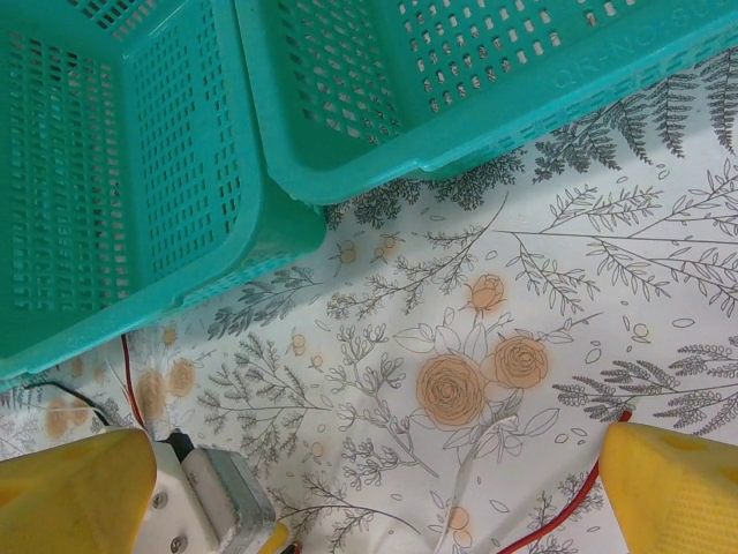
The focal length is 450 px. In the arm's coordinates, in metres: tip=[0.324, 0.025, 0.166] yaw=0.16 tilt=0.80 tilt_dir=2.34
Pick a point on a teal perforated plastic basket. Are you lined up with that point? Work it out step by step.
Teal perforated plastic basket: pixel (377, 91)
Going straight down, the gripper lands at: (532, 396)
Error right in the image: about -0.064 m
Error up in the image: about 0.169 m
Image right, in the arm's axes = (cos(yaw), sin(yaw)) = (cos(0.16), sin(0.16)) = (0.987, 0.159)
Image up, in the arm's axes = (-sin(yaw), cos(yaw)) = (-0.159, 0.987)
Move = error right * image right + error up * image up = -0.064 * (0.987, 0.159) + 0.169 * (-0.159, 0.987) = (-0.090, 0.157) m
Goal = tip + move = (0.324, 0.025) + (-0.090, 0.157) = (0.234, 0.182) m
Length of the move = sqrt((-0.090)^2 + 0.157^2) = 0.181 m
Lined up (within 0.02 m)? 0.181 >= 0.02, so no
